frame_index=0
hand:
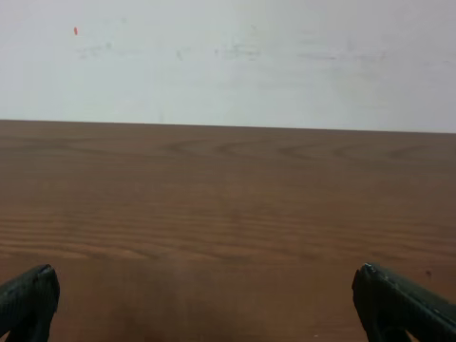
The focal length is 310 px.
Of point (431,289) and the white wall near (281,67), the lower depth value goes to point (431,289).
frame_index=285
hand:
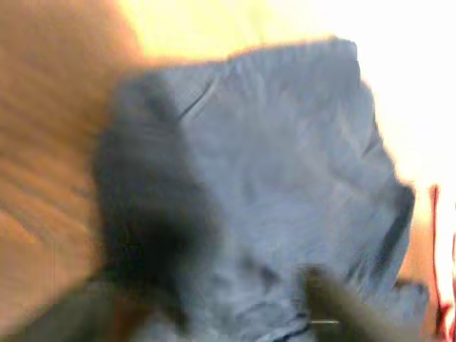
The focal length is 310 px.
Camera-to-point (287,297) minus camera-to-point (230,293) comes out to 0.047 meters.
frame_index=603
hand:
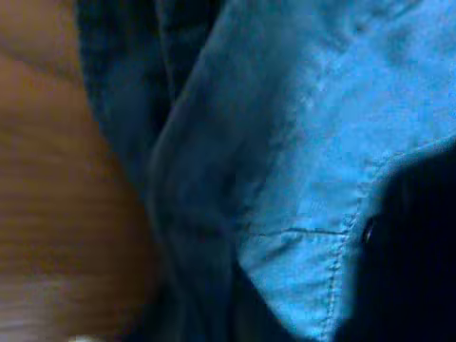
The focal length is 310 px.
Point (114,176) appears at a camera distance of 0.081 meters.
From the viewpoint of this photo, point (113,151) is 0.080 meters away.
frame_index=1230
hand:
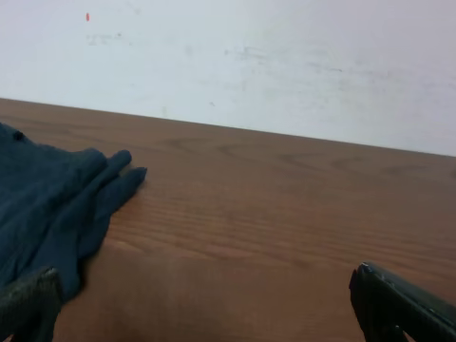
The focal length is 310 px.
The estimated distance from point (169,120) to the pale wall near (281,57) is 0.235 meters.
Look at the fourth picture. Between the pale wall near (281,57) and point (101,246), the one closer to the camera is point (101,246).
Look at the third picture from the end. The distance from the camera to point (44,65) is 0.165 meters.
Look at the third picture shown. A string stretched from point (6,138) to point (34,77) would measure 0.015 meters.
